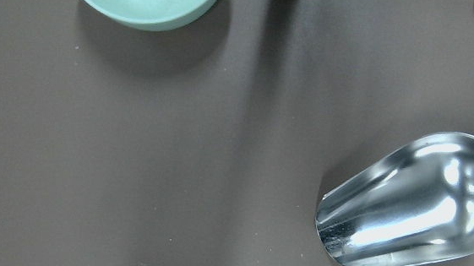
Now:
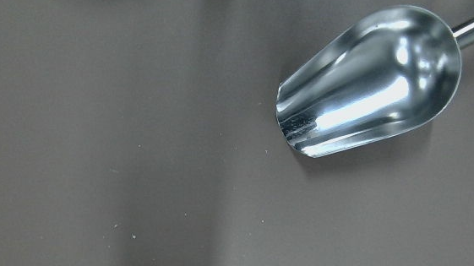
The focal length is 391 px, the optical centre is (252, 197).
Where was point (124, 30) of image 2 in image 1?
[165, 121]
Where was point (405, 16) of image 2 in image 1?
[456, 140]
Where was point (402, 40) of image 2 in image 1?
[452, 161]
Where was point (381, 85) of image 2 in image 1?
[428, 205]
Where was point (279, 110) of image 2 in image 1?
[320, 221]
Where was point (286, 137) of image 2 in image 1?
[325, 245]
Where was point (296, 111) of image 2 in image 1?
[338, 221]
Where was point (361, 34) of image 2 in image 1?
[412, 154]
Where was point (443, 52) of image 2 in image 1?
out of view
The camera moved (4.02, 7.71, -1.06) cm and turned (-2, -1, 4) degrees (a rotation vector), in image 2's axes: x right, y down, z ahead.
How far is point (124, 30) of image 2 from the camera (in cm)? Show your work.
In image 1: (165, 121)
Lens distortion: small
Corrected for the turn = (165, 121) rotated by (2, 1, -4) degrees = (166, 113)
Disparity in y = 113 - 30 = 83 px
Pixels from centre = 113 - 197 = -84 px
Depth = (focal length · move down - pixels from centre · move ahead) / disparity = (391 · 7.71 - (-84) · (-1.06)) / 83 = (3014.61 - 89.04) / 83 = 2925.57 / 83 = 35.2 cm
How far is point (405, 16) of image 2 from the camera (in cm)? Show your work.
In image 1: (456, 140)
Lens distortion: small
Corrected for the turn = (456, 140) rotated by (2, 1, -4) degrees = (461, 111)
Disparity in y = 111 - 16 = 95 px
Pixels from centre = 111 - 197 = -86 px
Depth = (focal length · move down - pixels from centre · move ahead) / disparity = (391 · 7.71 - (-86) · (-1.06)) / 95 = (3014.61 - 91.16) / 95 = 2923.45 / 95 = 30.8 cm
